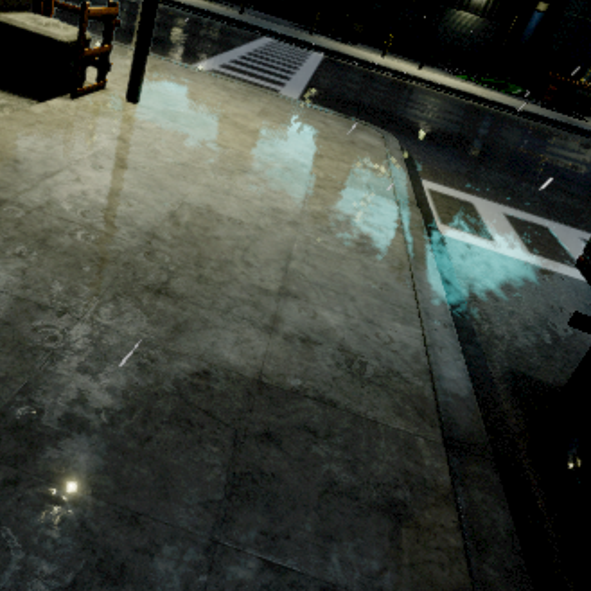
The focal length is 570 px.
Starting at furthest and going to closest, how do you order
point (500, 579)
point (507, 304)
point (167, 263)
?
1. point (507, 304)
2. point (167, 263)
3. point (500, 579)

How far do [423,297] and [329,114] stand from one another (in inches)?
314

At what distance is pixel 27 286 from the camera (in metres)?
3.81

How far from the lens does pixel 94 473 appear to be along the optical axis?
2.75 meters

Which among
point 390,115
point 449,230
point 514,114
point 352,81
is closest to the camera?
point 449,230

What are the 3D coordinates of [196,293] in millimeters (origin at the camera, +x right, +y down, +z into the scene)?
(-788, -26, 4452)

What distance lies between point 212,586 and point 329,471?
1013 millimetres

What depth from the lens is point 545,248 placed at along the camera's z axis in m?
9.48

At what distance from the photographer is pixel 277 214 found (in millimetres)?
6430

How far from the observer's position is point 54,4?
8.26 metres

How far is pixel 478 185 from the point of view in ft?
39.3

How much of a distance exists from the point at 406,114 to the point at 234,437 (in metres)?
16.1

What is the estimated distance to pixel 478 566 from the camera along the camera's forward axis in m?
3.08

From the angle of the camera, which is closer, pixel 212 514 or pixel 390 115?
pixel 212 514

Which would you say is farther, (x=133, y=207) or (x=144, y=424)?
(x=133, y=207)

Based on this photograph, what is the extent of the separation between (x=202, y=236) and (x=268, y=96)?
7.92 metres

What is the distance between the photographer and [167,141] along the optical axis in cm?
751

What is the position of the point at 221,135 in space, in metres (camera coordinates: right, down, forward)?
(-1.14, -2.44, 8.51)

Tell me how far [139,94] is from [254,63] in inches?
394

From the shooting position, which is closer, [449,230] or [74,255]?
[74,255]

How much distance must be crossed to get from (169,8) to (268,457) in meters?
26.5

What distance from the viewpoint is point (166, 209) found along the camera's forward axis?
18.4 feet

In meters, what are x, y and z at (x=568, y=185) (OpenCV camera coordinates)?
(6.71, -2.79, 14.96)
